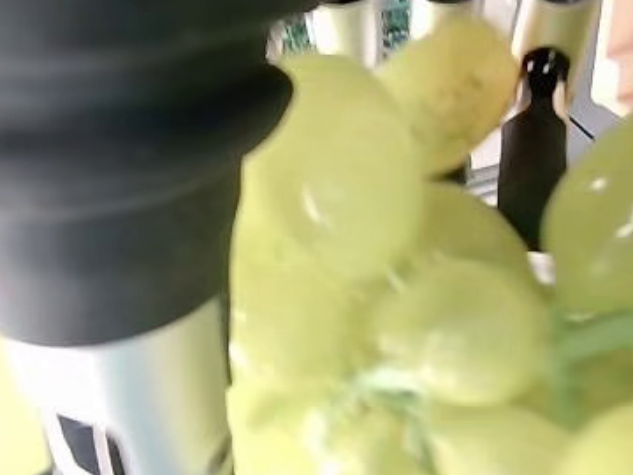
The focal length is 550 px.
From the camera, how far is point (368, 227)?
0.296 ft

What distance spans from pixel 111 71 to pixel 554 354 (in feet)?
0.237

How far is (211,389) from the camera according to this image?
0.074 m

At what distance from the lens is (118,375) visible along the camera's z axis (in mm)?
65

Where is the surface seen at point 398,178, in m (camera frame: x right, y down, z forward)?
(0.014, -0.010, 0.091)

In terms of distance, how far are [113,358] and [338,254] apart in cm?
3.9

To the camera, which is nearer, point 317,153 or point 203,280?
point 203,280

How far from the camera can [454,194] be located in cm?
9.8

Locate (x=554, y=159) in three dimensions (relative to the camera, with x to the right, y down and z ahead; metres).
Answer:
(0.051, -0.017, 0.116)

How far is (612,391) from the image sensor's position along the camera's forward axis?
0.263 feet

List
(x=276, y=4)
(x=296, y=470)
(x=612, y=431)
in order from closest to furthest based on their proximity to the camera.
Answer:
(x=276, y=4) < (x=612, y=431) < (x=296, y=470)

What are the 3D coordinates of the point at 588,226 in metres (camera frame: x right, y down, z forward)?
(0.041, -0.002, 0.081)

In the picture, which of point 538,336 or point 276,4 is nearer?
point 276,4

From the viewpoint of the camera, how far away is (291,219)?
0.089 metres

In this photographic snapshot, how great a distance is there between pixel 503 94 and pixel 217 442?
3.46 inches

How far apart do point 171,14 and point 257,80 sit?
0.48 inches

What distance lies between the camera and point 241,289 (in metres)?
0.096

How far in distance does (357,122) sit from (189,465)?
0.056m

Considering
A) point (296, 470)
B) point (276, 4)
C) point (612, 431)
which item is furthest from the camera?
point (296, 470)

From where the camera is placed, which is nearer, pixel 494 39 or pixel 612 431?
pixel 612 431

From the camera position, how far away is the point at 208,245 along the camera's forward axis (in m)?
0.062

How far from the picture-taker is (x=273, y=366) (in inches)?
3.75
